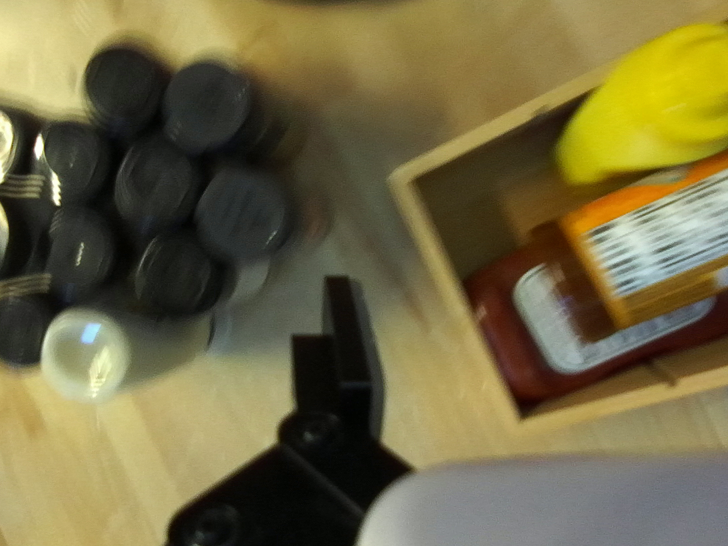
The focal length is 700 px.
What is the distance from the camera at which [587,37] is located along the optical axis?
1.300 feet

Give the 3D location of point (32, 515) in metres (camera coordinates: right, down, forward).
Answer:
(-0.233, 0.171, 0.462)

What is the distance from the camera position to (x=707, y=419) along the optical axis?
1.328 feet

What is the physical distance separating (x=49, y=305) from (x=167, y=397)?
12.8 cm

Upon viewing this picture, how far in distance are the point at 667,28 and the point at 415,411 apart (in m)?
0.246

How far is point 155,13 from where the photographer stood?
1.398 feet

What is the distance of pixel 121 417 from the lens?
448 millimetres

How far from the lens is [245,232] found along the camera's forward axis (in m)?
0.313

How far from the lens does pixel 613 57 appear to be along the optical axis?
0.395 m

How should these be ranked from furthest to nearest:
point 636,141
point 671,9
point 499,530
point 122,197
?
point 671,9, point 122,197, point 636,141, point 499,530

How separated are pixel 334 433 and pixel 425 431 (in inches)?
12.59

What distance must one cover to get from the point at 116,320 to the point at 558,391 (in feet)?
0.712

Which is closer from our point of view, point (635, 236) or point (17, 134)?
point (635, 236)

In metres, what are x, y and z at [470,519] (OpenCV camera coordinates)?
(0.013, 0.030, 0.086)

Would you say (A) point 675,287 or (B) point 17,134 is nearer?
(A) point 675,287

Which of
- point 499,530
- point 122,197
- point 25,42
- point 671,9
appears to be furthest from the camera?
point 25,42

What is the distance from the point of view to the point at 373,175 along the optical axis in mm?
416

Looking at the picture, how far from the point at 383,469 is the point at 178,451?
0.372 m

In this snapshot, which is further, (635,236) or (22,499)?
(22,499)

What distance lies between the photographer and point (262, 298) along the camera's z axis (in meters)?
0.430

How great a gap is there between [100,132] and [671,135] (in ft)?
0.792

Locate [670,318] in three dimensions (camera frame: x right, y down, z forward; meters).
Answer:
(0.139, 0.021, 0.343)

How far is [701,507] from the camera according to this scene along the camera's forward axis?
87mm
